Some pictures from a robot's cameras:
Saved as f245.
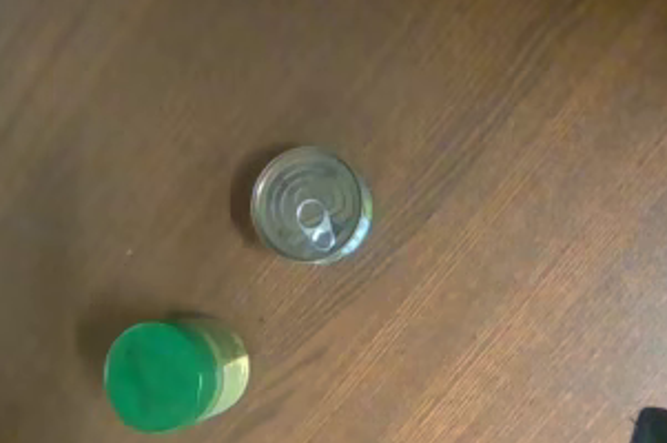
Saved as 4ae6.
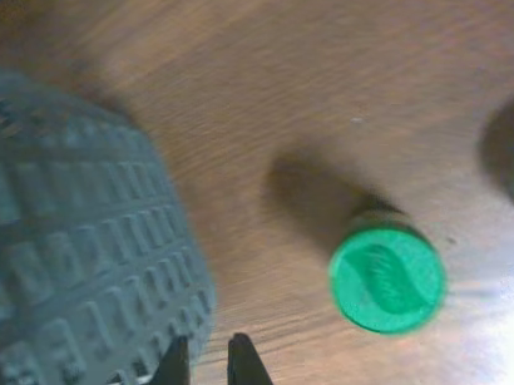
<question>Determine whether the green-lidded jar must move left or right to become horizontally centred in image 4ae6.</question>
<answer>left</answer>
